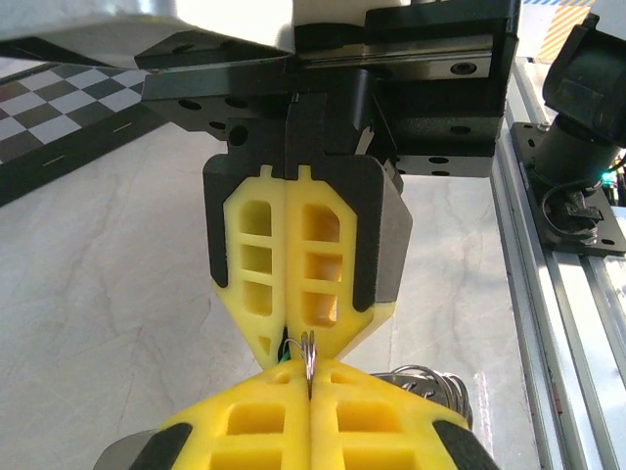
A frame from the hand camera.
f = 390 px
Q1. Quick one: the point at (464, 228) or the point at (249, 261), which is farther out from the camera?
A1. The point at (464, 228).

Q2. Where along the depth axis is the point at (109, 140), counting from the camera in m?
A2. 0.430 meters.

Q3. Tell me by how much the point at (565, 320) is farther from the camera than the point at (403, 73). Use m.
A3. 0.194 meters.

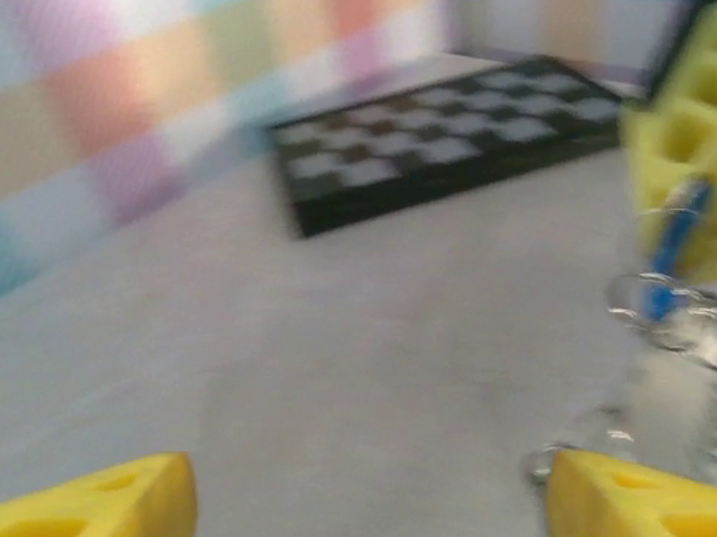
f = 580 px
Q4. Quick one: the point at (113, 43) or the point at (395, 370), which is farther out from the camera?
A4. The point at (113, 43).

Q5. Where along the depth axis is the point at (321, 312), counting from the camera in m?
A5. 0.459 meters.

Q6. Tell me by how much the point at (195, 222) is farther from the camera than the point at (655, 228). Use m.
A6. 0.466 meters.

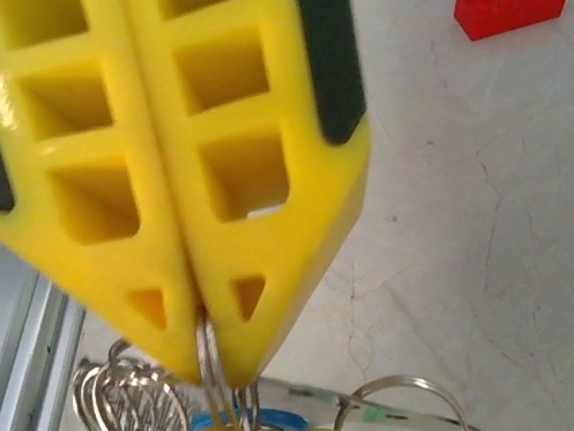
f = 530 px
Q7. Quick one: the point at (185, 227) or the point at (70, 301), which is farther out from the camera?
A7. The point at (70, 301).

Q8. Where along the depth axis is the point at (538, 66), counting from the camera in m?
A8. 0.358 meters.

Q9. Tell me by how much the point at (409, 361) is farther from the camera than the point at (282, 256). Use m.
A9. 0.190 meters.

